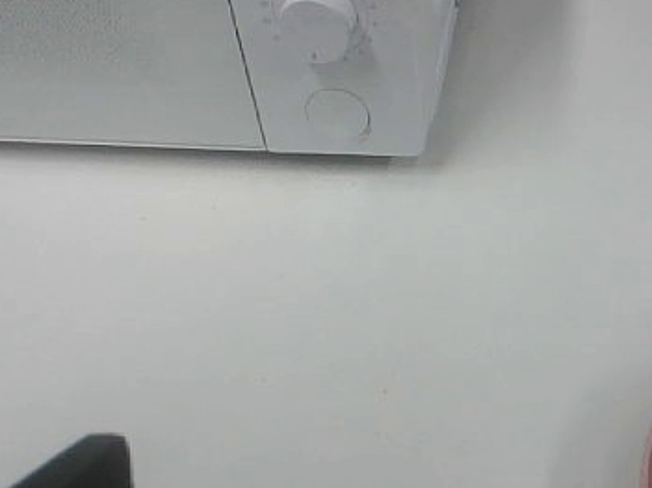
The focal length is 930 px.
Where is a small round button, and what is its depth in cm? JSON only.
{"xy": [335, 112], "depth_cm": 51.2}
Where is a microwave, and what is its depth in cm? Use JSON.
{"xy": [112, 0], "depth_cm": 47.3}
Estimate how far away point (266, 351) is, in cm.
45.8
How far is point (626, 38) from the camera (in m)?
0.605
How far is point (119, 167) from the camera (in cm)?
56.4
